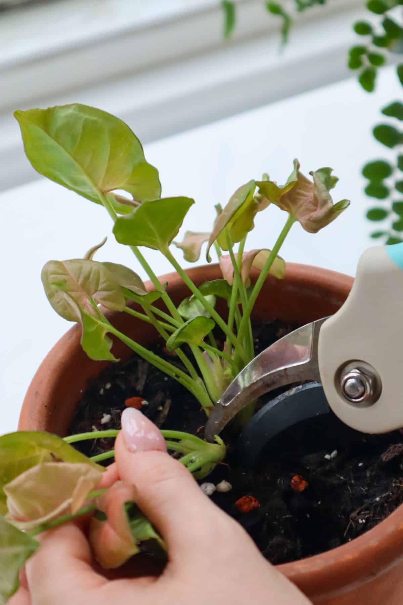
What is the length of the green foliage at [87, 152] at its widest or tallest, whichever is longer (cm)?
5.8 cm
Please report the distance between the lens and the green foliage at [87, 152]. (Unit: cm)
31.5 cm
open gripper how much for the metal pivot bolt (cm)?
1.3 cm
